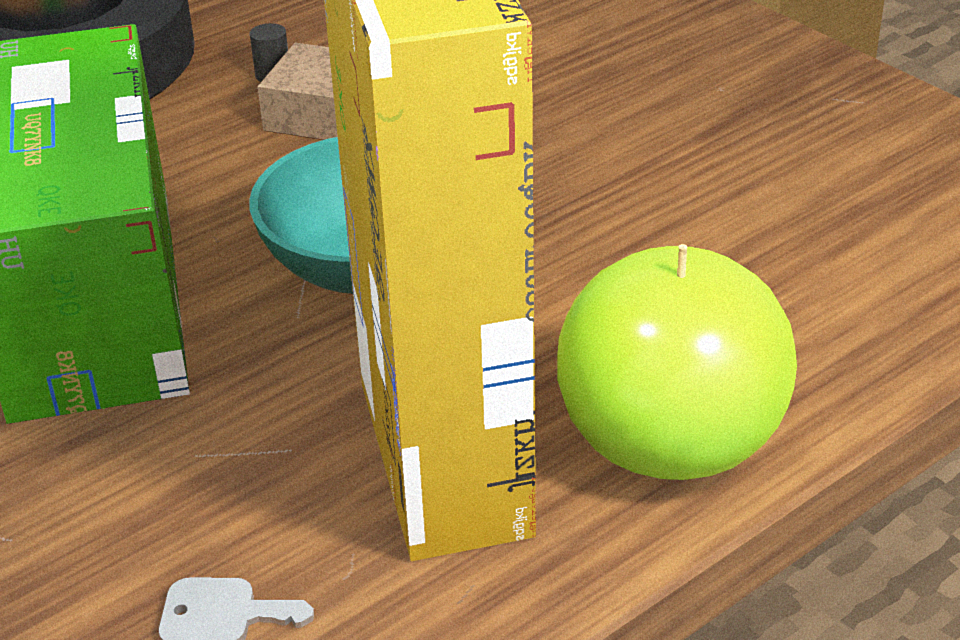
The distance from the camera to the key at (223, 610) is 44.7 centimeters.
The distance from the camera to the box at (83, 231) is 47.8 centimeters.
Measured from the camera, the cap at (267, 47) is 67.6 centimeters away.
